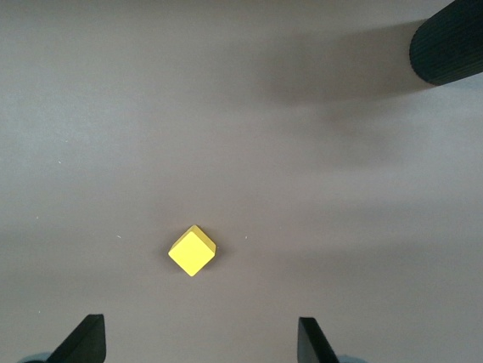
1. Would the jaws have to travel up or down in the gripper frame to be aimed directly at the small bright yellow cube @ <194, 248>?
Down.
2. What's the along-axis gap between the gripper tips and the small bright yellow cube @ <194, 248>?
29.5 cm.
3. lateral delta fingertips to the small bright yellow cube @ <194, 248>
Left by 3.0 cm.
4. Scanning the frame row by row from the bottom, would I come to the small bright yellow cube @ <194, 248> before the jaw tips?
No.
